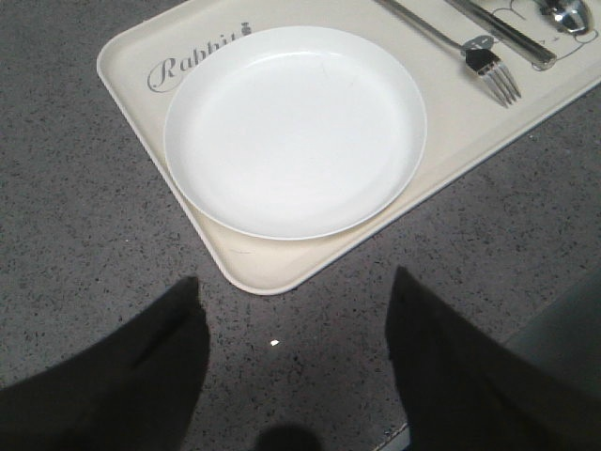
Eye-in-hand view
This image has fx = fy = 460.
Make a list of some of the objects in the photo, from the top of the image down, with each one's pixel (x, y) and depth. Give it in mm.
- silver knife: [540, 56], 353 mm
- silver fork: [487, 65], 342 mm
- cream tray: [143, 67], 381 mm
- white plate: [291, 132], 337 mm

